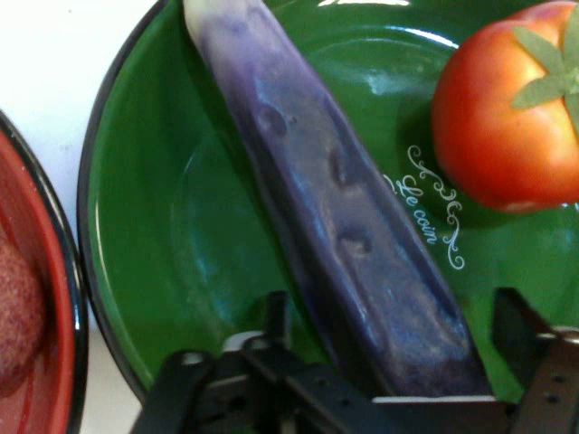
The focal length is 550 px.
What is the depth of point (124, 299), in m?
0.180
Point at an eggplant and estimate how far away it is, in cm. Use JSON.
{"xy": [344, 208], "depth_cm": 18.3}
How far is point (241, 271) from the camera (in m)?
0.212
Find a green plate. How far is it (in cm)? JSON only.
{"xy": [182, 227], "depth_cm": 21.0}
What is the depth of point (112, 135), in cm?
18.8
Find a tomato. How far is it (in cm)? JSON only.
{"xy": [507, 108], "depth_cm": 17.4}
